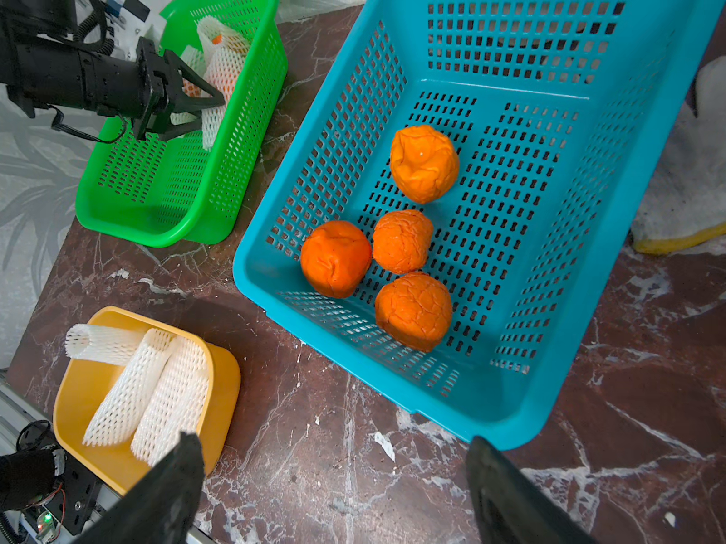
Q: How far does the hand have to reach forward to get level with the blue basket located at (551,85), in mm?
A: 296mm.
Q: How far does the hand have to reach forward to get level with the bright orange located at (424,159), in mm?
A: 253mm.
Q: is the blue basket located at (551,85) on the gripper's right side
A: yep
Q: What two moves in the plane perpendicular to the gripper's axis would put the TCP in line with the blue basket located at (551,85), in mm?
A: 221mm to the right / 109mm up.
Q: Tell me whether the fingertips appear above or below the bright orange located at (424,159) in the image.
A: Below.
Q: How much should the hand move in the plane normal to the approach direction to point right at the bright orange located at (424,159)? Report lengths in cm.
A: 8.9cm to the right / 4.7cm up.
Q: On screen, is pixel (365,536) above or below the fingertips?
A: Below.
